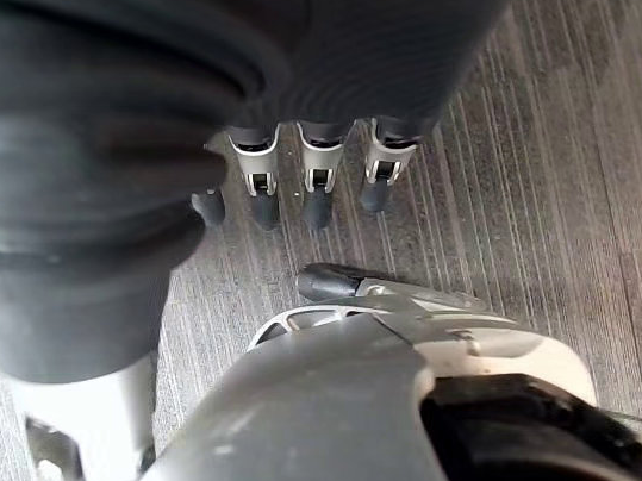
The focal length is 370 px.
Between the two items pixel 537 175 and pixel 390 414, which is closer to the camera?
pixel 390 414

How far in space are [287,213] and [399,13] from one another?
1.913ft

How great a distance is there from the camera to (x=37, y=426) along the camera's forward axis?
63 mm

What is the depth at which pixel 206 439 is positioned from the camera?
6.8cm

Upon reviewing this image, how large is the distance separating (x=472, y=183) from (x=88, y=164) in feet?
2.220

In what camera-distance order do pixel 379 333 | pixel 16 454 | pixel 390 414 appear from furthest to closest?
pixel 16 454 > pixel 379 333 > pixel 390 414

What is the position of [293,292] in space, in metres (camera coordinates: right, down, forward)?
(-0.048, 0.091, 0.648)

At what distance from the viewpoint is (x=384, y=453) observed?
51 mm

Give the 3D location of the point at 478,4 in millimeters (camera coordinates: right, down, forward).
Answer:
(28, -42, 75)

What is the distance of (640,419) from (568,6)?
689 millimetres

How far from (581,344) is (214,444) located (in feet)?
2.508

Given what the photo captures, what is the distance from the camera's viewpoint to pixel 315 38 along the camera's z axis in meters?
0.072

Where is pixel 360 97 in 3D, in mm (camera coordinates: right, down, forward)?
(9, -33, 93)

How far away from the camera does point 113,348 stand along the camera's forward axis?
60mm

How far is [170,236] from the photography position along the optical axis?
0.065 meters

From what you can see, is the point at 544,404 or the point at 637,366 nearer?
the point at 544,404

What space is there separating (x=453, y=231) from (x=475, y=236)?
0.038 m

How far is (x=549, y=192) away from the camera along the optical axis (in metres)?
0.666

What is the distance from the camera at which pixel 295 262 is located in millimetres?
650

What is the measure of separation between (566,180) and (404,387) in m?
0.723

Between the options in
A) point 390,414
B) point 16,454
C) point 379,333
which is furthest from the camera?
point 16,454

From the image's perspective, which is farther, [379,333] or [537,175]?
[537,175]

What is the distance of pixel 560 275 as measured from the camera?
66.5 cm
